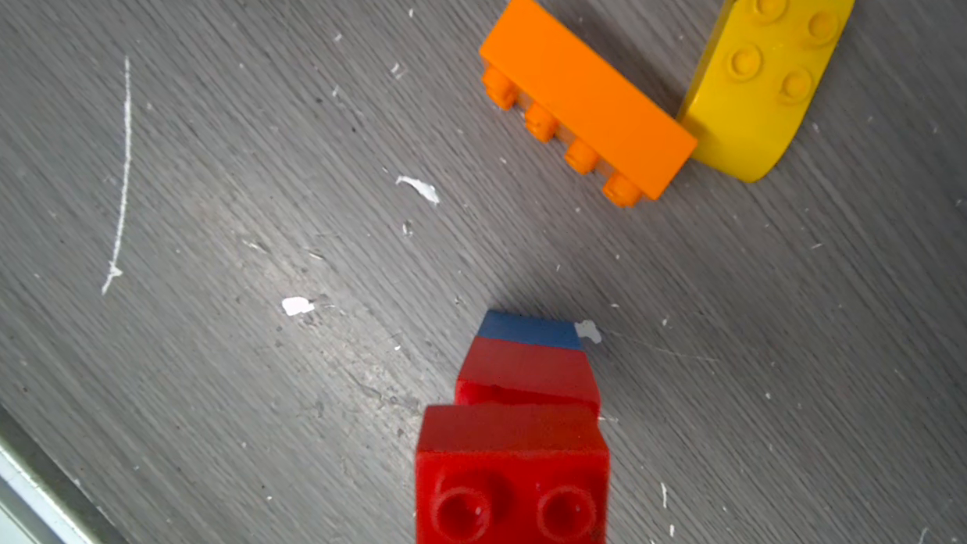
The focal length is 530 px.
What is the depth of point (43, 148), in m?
0.186
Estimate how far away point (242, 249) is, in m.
0.187
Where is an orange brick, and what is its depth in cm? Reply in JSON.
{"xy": [574, 96], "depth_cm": 14.3}
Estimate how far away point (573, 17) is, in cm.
17.0
